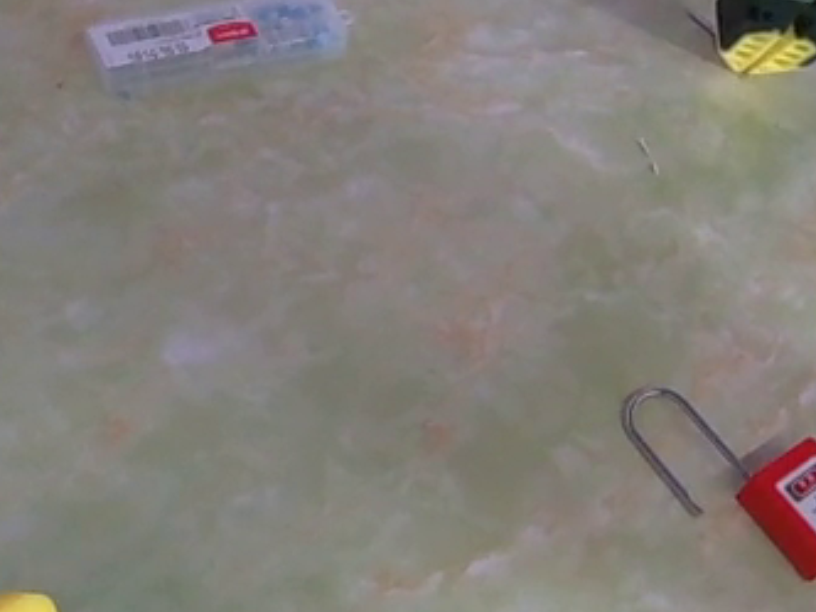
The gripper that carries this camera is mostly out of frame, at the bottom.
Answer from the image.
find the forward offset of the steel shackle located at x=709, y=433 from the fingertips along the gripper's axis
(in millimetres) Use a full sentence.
Depth-wise, along the approach, the steel shackle located at x=709, y=433 lies in front of the fingers by 268 mm.
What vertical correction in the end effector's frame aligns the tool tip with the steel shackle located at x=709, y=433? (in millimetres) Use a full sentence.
For the arm to point straight at the steel shackle located at x=709, y=433, its up/down shift in the tool frame is 189 mm down.
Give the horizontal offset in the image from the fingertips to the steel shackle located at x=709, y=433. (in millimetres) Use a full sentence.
The lateral offset of the steel shackle located at x=709, y=433 from the gripper fingertips is 70 mm to the right.
